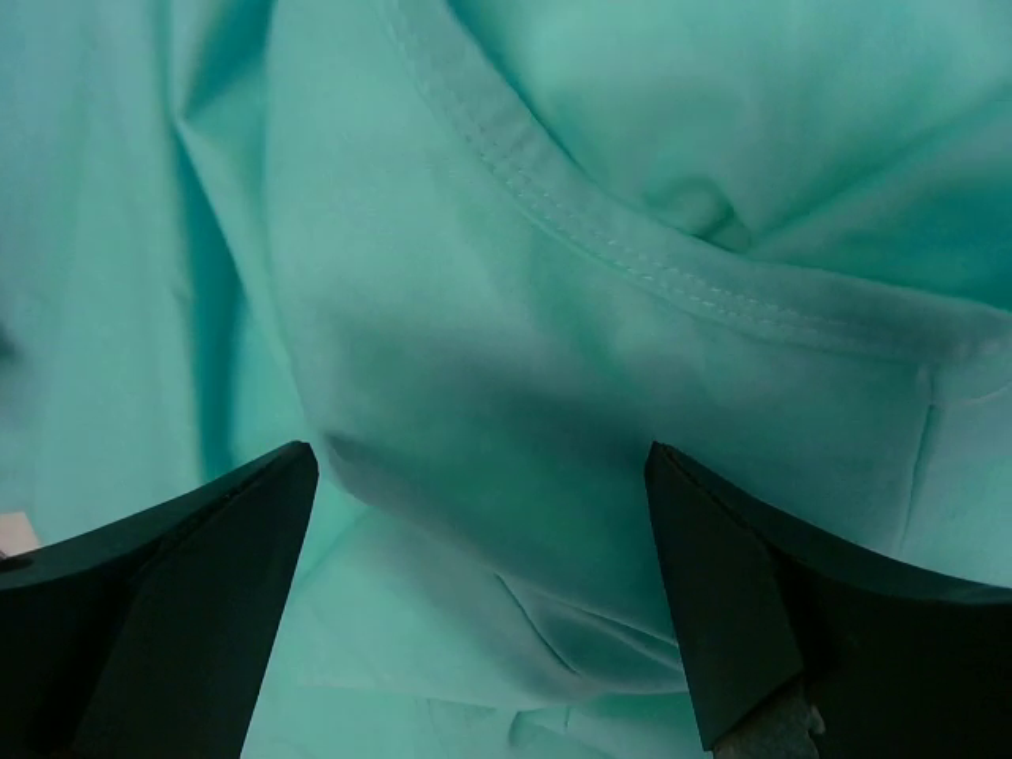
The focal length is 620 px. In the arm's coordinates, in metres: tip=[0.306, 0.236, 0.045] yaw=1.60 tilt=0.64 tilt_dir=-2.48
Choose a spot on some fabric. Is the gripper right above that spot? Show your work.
Fabric: at (445, 244)
Spot straight below the gripper: (489, 448)
Error right in the image ≈ -0.012 m
Error up in the image ≈ 0.048 m
Image right, in the arm's axes = (cos(yaw), sin(yaw)) = (cos(1.60), sin(1.60)) = (-0.029, 1.000)
Image up, in the arm's axes = (-sin(yaw), cos(yaw)) = (-1.000, -0.029)
Move = error right * image right + error up * image up = -0.012 * (-0.029, 1.000) + 0.048 * (-1.000, -0.029) = (-0.048, -0.013) m
Goal = tip + move = (0.306, 0.236) + (-0.048, -0.013) = (0.258, 0.223) m
Length of the move = sqrt((-0.048)^2 + (-0.013)^2) = 0.050 m
Lined up (within 0.02 m)? 0.050 >= 0.02, so no
